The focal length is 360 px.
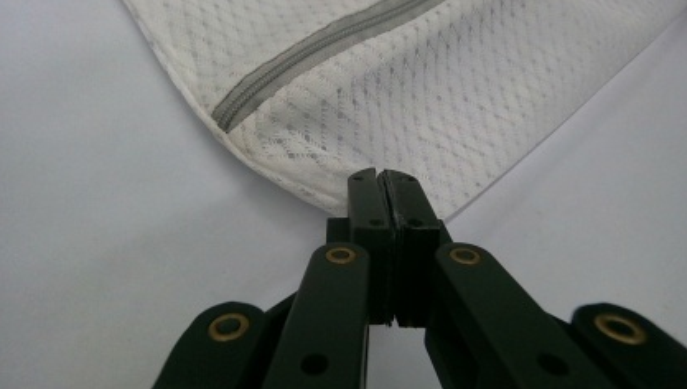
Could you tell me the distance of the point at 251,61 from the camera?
0.428ft

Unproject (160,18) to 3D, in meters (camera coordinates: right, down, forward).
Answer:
(-0.071, -0.068, 0.138)

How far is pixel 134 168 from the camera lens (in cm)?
12.9

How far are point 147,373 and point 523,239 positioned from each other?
0.152 m

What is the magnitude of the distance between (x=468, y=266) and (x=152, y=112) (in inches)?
4.97

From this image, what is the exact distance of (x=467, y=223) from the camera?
149 mm

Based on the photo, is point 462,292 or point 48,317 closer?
point 462,292

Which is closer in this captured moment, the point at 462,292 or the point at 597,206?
the point at 462,292

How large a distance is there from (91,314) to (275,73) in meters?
0.100

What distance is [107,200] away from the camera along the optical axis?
124 millimetres

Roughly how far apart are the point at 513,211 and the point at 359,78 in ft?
0.294

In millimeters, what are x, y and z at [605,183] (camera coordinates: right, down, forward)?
(128, -5, 173)

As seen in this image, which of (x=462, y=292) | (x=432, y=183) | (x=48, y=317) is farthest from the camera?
(x=432, y=183)

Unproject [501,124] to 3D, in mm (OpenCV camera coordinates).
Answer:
(76, -34, 170)

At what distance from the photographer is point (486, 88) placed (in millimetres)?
173

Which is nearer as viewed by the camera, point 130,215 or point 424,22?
point 130,215

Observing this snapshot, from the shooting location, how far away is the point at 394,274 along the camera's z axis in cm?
8.3

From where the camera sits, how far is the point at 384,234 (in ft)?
0.260

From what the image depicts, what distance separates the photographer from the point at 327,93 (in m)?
0.127

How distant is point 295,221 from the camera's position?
12.5 cm

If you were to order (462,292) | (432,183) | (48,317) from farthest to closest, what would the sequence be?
(432,183)
(48,317)
(462,292)

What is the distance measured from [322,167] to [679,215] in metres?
0.183

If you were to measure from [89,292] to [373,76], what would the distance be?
0.410 ft
